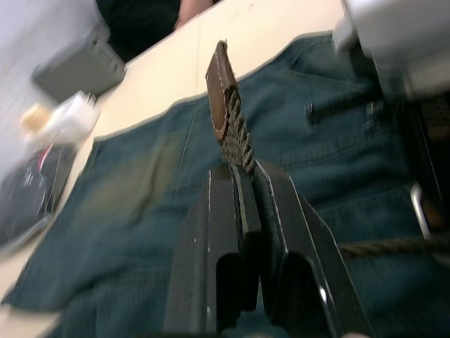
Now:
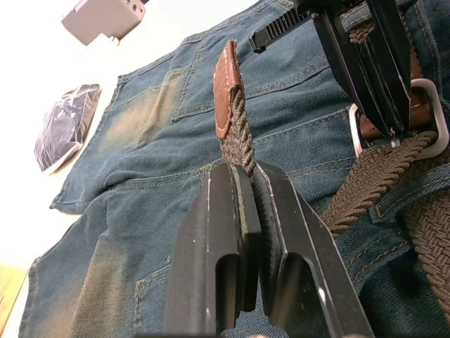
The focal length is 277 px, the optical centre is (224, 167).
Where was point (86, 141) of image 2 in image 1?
[56, 212]
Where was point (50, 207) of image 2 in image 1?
[2, 302]
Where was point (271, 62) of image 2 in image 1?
[287, 131]
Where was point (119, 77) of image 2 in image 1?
[95, 138]
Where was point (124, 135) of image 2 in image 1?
[108, 207]
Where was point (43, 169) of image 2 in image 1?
out of view
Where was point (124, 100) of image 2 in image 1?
[104, 165]
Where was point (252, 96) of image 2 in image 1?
hidden
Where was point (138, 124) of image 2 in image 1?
[126, 194]
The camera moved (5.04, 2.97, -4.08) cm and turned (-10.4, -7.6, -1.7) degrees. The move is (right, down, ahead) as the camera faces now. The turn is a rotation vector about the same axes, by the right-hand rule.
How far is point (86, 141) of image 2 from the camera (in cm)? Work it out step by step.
Match in image 1: (56, 212)
Lens distortion: small
Without the rotation = (56, 212) rotated by (10.4, 7.6, 1.7) degrees = (104, 156)
Shift in x = 104 - 86 = 18 px
Pixels from centre = 104 - 224 = -120 px
Depth = (focal length * move right - pixels from centre * move ahead) / shift = (277 * 5.04 - (-120) * (-4.08)) / 18 = (1396.08 - 489.6) / 18 = 906.48 / 18 = 50.4 cm
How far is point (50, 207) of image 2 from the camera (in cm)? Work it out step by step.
Match in image 1: (2, 302)
Lens distortion: small
Without the rotation = (2, 302) rotated by (10.4, 7.6, 1.7) degrees = (65, 231)
Shift in y = 231 - 207 = 24 px
Pixels from centre = 231 - 167 = 64 px
Depth = (focal length * move down - pixels from centre * move ahead) / shift = (277 * 2.97 - 64 * (-4.08)) / 24 = (822.69 - (-261.12)) / 24 = 1083.81 / 24 = 45.2 cm
